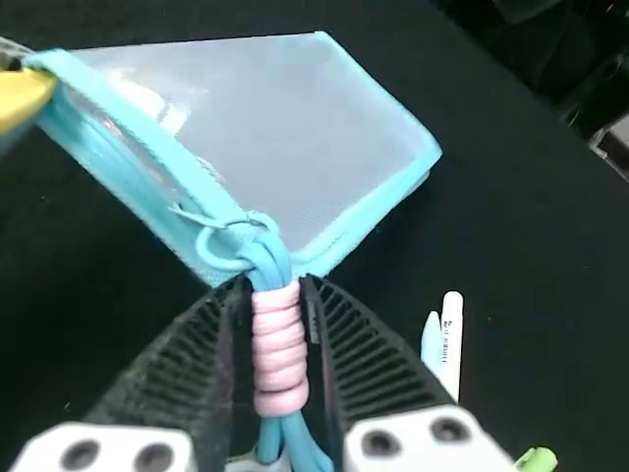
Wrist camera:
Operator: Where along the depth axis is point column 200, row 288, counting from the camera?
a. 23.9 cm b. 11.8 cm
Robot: a. 23.9 cm
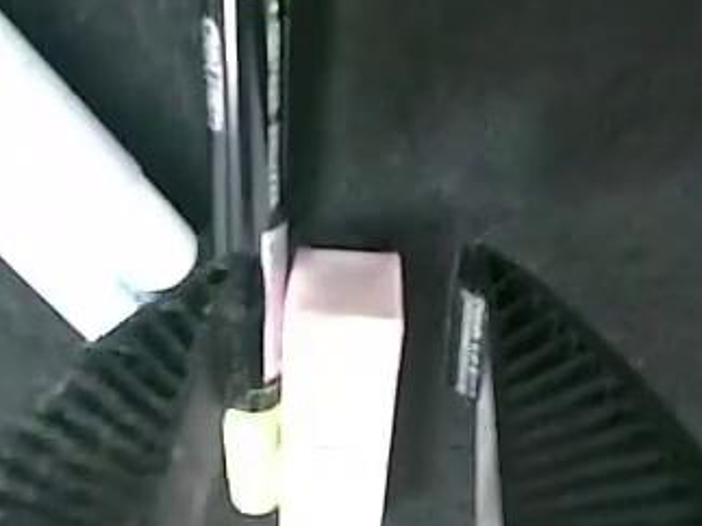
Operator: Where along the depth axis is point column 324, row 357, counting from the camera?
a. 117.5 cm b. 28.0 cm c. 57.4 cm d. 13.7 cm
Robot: d. 13.7 cm
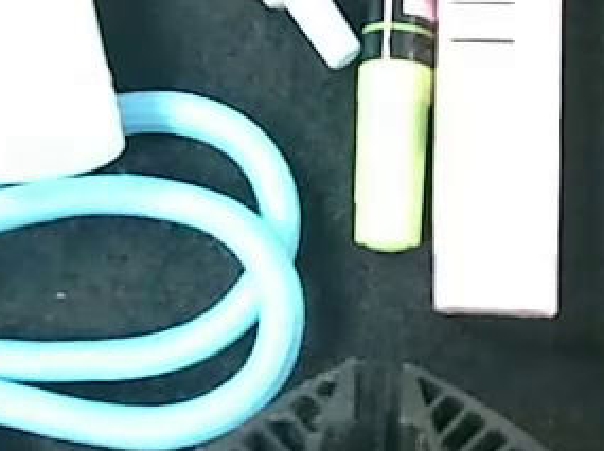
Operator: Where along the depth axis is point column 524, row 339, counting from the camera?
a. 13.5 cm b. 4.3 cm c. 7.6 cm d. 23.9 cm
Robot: a. 13.5 cm
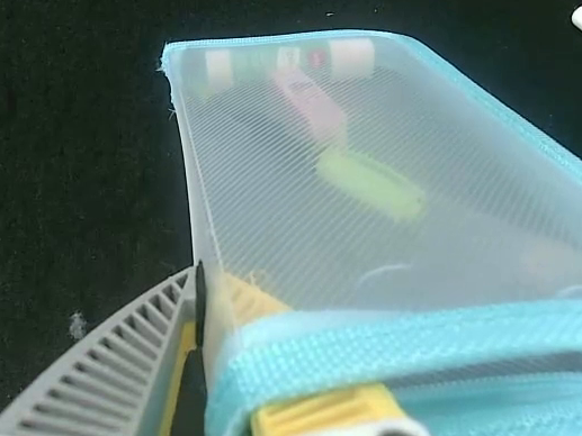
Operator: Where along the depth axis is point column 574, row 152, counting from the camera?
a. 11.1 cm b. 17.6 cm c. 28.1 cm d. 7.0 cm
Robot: c. 28.1 cm
